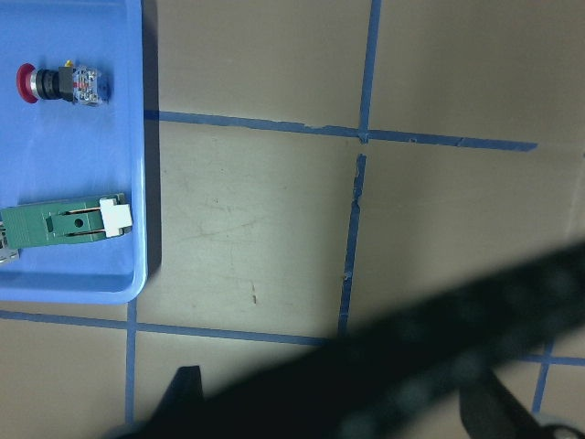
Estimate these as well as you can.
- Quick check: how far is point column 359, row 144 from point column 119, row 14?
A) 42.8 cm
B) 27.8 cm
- B
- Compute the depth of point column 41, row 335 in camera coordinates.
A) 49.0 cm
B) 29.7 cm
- A
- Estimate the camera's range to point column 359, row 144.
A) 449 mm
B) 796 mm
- A
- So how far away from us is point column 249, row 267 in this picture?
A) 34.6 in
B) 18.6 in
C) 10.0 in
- B
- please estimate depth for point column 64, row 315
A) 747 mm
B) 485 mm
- B
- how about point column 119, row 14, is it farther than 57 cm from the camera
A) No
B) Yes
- A
